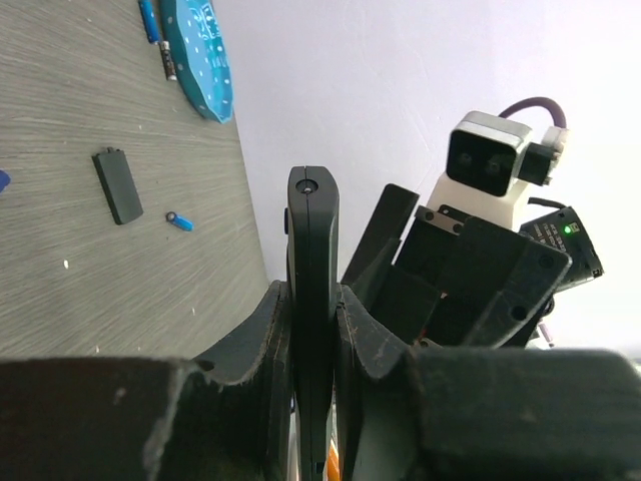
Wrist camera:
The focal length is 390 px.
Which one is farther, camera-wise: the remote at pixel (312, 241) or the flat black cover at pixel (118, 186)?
flat black cover
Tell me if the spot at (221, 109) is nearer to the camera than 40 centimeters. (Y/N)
N
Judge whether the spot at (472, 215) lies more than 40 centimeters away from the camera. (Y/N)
N
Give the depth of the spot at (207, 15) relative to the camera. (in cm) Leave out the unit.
57.5
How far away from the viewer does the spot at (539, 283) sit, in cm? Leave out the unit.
20.2
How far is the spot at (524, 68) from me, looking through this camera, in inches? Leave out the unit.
28.6
